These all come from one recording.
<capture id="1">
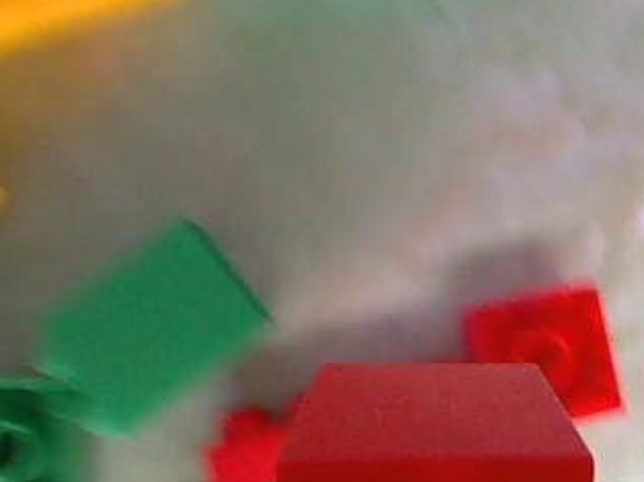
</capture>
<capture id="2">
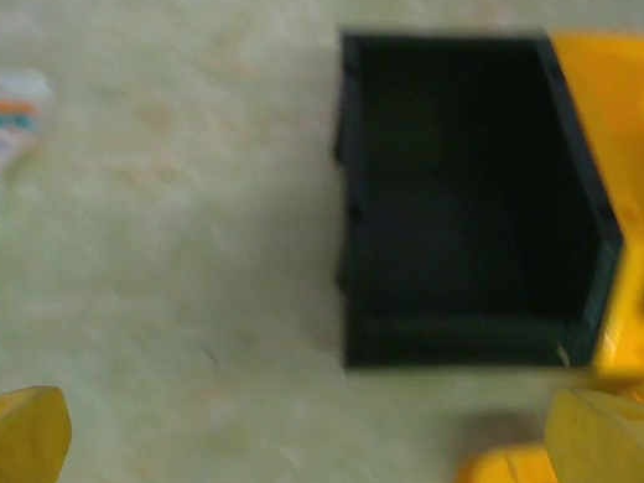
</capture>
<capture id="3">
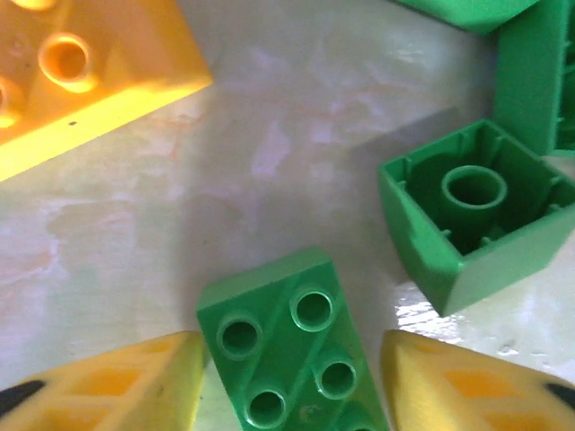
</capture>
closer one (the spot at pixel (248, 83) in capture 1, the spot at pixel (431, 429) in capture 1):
The spot at pixel (431, 429) in capture 1.
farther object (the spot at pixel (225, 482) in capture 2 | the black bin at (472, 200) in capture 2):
The black bin at (472, 200) in capture 2.
